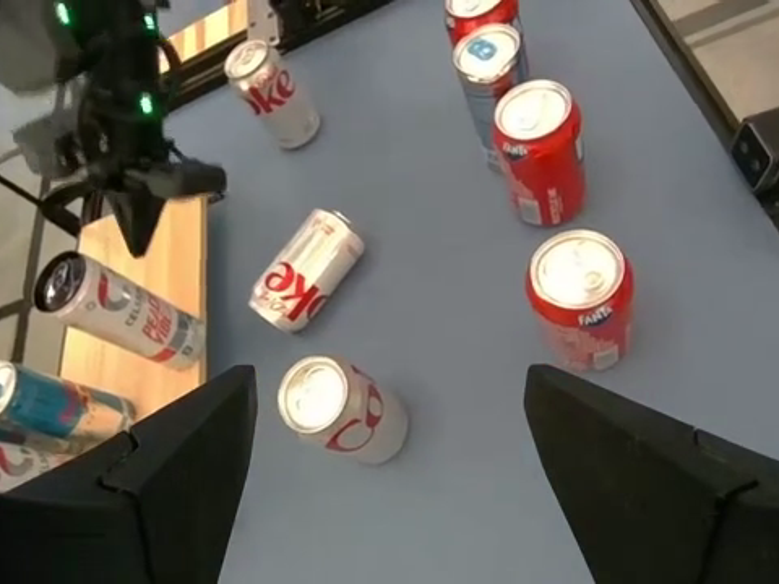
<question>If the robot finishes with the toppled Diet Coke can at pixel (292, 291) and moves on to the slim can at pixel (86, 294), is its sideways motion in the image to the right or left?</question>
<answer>left</answer>
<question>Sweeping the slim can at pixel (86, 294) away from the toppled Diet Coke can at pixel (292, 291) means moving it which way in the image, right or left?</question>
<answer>left</answer>
